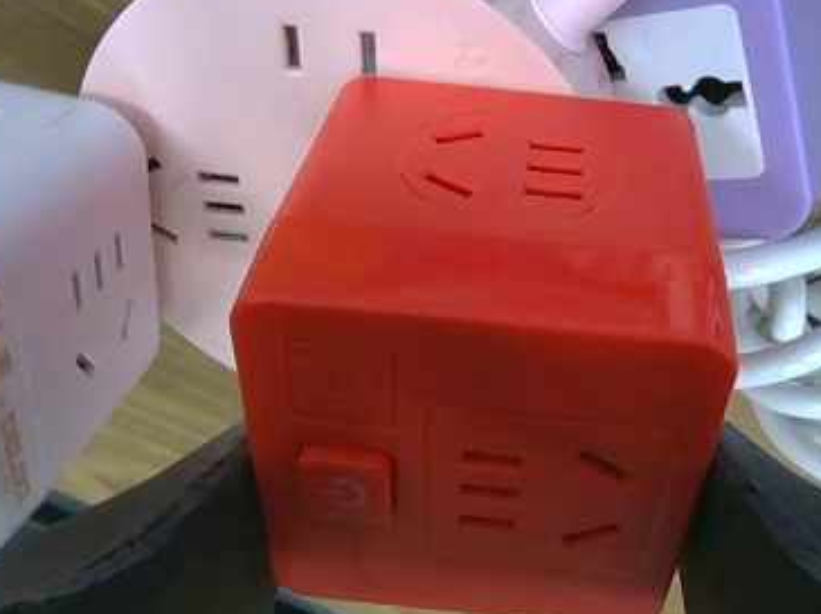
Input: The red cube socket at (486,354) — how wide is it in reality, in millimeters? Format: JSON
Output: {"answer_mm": 58}
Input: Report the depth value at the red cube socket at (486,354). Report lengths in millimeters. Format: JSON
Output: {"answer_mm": 102}
